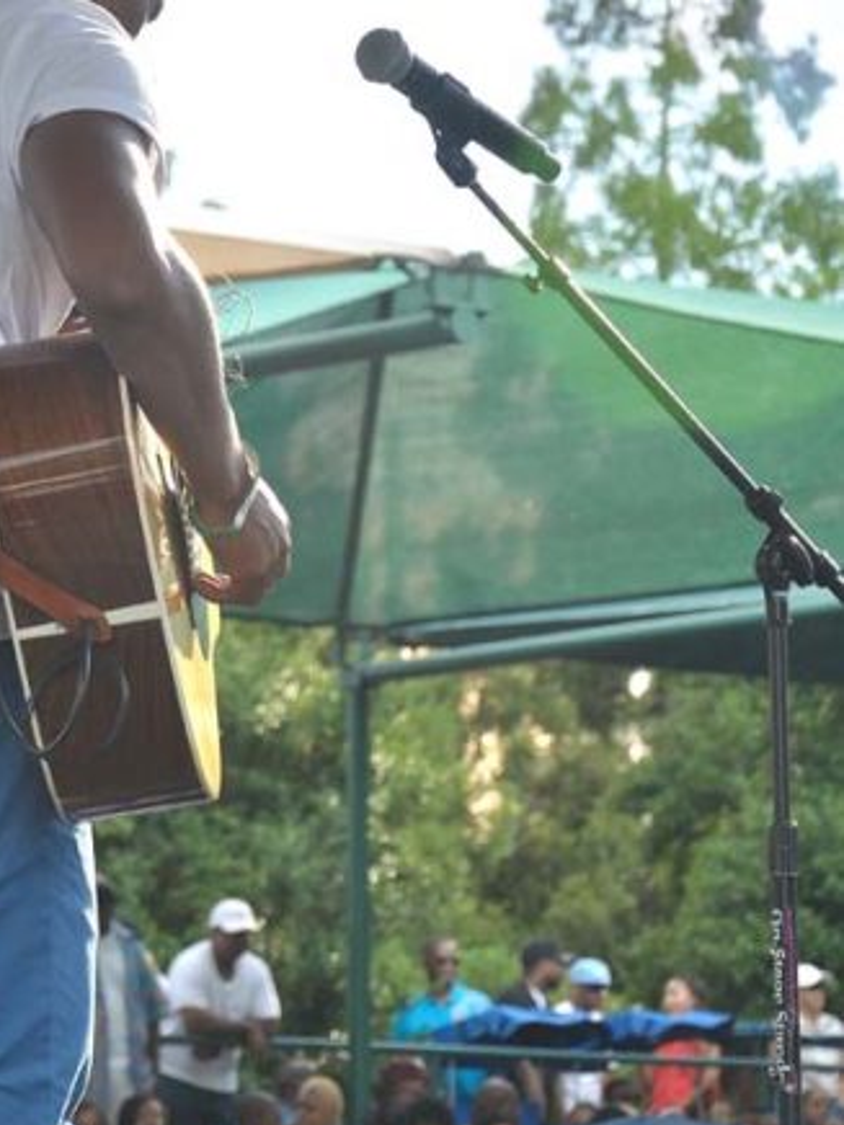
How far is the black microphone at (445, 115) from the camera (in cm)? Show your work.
Edges: (361, 37), (549, 183)
Physical size across the view: about 28.2 cm
Size in pixels = sqrt((549 - 361)^2 + (183 - 37)^2) = 238 px
Focal length: about 3340 px
Depth = focal length * physical size / size in pixels = 3340 * 28.2 / 238 = 395.7 cm
